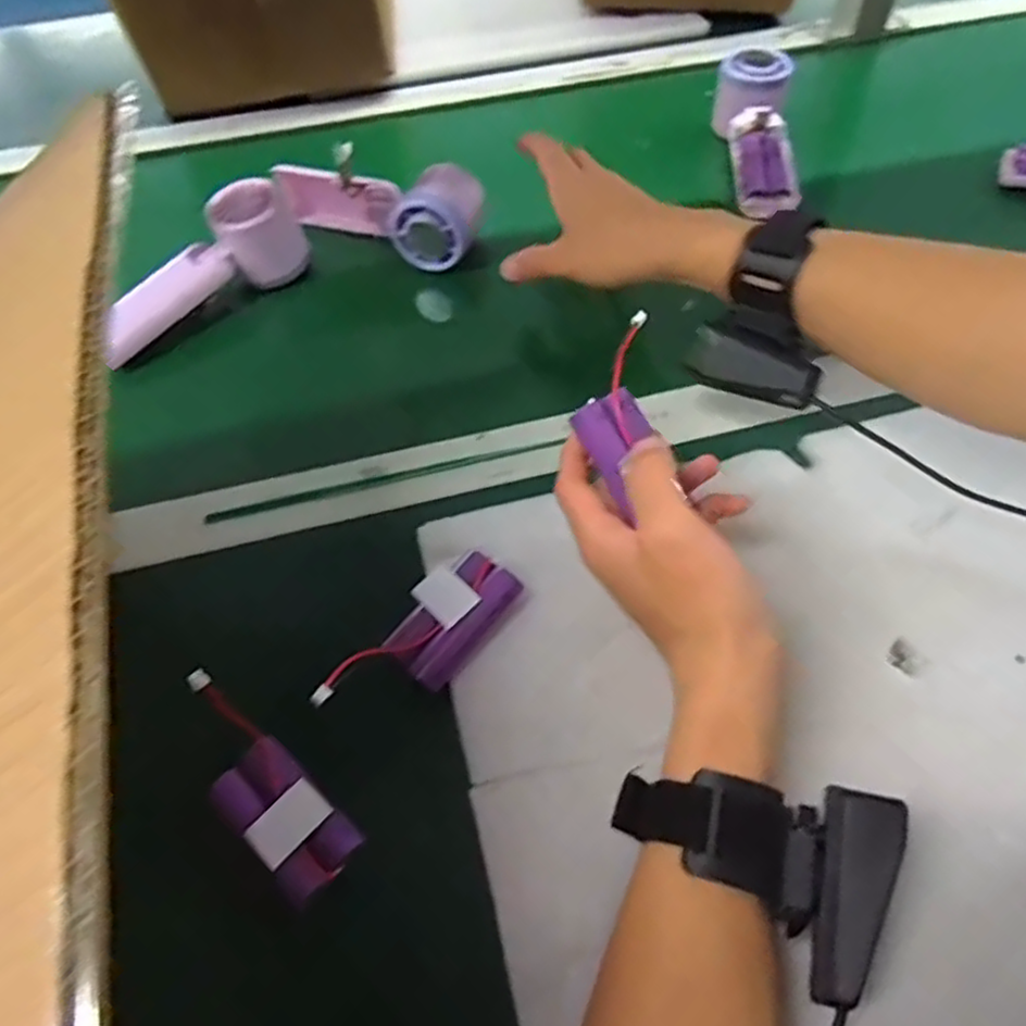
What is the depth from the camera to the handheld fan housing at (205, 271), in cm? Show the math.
Edges: (106, 332), (304, 232)
Actual span across the line of sight ≈ 15.2 cm
Span in the image = √((304 - 106)² + (332 - 232)²) = 222 px
Focal length ≈ 740 px
Distance = focal length · actual span / span in the image = 740 · 15.2 / 222 = 50.7 cm
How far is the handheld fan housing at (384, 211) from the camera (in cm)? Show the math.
Edges: (272, 167), (472, 244)
Actual span across the line of sight ≈ 16.1 cm
Span in the image = √((472 - 272)² + (244 - 167)²) = 214 px
Distance = focal length · actual span / span in the image = 740 · 16.1 / 214 = 55.7 cm
